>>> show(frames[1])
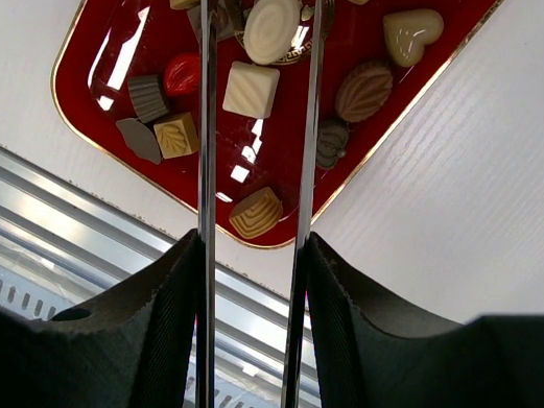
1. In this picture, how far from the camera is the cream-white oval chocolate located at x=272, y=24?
0.200 m
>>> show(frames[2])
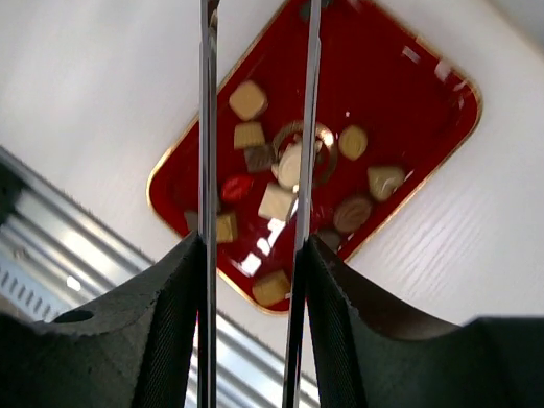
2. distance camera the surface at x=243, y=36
0.326 m
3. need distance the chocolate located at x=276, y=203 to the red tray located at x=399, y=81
0.133 m
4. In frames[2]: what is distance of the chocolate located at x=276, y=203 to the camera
0.328 m
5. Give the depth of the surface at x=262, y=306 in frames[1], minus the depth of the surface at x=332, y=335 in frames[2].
0.207 m
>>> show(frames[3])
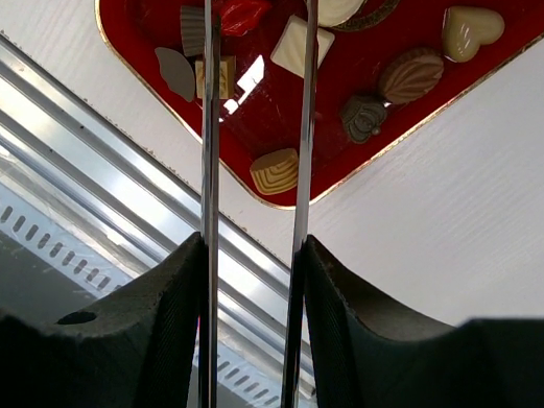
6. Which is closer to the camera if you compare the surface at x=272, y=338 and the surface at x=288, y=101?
the surface at x=288, y=101
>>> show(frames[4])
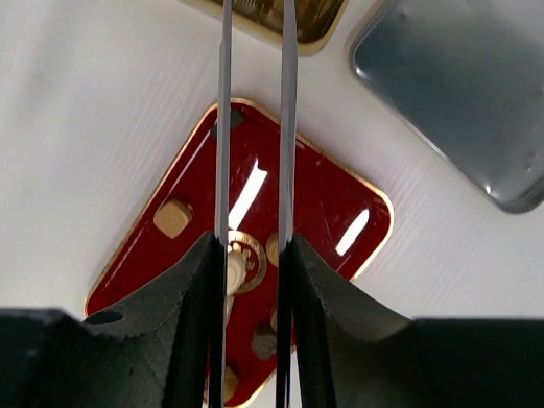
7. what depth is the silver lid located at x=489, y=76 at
0.296 m
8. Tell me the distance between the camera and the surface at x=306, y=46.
0.246 m
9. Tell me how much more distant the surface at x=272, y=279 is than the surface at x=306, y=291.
0.251 m
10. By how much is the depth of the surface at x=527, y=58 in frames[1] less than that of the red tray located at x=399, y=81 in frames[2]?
0.104 m
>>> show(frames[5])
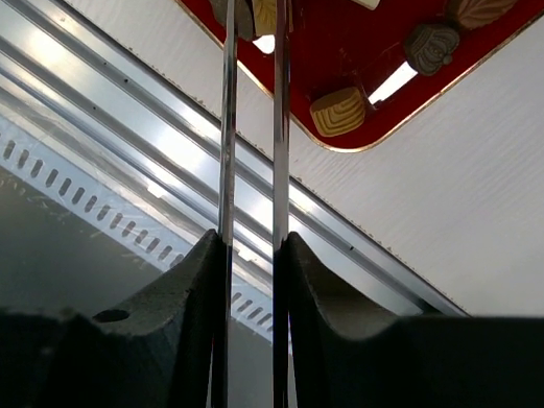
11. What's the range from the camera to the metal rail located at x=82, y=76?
0.249 m
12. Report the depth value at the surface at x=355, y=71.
0.231 m
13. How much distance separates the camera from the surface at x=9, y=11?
0.232 m
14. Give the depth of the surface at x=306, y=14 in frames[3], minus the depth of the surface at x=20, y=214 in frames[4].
-0.128 m
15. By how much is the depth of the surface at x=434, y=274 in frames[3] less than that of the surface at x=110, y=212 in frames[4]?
0.049 m
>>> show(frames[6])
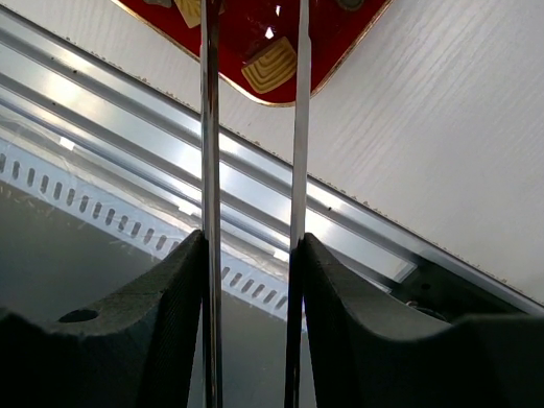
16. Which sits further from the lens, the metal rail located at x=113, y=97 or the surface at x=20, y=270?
the surface at x=20, y=270
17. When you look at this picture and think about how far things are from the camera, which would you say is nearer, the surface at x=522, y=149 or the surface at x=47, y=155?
the surface at x=522, y=149
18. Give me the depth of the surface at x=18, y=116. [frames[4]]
0.319 m
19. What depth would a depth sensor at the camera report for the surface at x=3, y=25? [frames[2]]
0.358 m
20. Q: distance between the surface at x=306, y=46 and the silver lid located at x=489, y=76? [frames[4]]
0.145 m
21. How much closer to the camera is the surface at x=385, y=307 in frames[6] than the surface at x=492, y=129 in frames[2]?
0.224 m
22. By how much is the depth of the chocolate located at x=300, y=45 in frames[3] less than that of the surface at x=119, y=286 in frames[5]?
0.127 m
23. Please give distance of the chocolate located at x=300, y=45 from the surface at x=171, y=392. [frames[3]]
0.177 m
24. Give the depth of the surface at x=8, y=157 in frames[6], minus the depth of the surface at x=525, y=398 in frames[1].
0.263 m
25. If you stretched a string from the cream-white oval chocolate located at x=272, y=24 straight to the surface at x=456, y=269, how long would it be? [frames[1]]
0.185 m
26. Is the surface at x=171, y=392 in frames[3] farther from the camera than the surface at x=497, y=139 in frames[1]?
no
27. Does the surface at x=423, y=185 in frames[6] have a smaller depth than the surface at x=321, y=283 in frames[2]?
no
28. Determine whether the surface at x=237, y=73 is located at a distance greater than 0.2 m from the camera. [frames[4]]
yes
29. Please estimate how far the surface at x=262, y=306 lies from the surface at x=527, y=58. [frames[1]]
0.217 m
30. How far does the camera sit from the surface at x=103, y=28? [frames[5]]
0.233 m
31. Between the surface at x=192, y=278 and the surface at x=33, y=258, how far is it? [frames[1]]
0.238 m
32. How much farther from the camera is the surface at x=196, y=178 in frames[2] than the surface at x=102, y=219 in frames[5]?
0.048 m
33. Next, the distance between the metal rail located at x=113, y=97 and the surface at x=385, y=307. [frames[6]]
0.234 m
